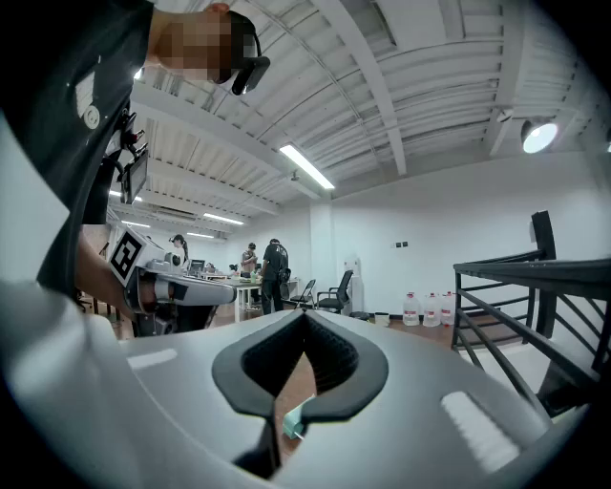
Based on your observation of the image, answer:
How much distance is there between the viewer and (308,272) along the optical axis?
346.9 cm

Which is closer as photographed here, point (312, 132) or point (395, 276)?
point (312, 132)

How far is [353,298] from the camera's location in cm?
242.4

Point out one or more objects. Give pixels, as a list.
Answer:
- teal dustpan [295,417]

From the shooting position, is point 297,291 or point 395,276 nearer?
point 395,276

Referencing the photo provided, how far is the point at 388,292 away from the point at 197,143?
4189mm

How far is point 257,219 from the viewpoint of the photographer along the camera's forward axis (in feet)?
16.368

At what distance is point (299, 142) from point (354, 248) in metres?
2.193

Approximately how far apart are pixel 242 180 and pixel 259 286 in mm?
2301

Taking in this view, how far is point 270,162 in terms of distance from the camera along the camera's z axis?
2122 mm

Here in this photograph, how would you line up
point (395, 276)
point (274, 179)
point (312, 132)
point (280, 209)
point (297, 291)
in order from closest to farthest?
point (312, 132), point (395, 276), point (274, 179), point (297, 291), point (280, 209)

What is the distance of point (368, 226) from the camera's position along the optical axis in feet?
8.936

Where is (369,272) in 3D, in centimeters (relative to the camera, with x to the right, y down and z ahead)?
(122.5, 60.8, 261.7)

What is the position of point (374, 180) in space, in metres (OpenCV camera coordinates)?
(1.393, -1.239, 2.661)

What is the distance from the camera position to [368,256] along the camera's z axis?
8.740ft

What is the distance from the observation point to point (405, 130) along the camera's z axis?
1642 millimetres

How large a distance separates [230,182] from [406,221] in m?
3.748

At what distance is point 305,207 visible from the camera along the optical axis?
12.399 ft
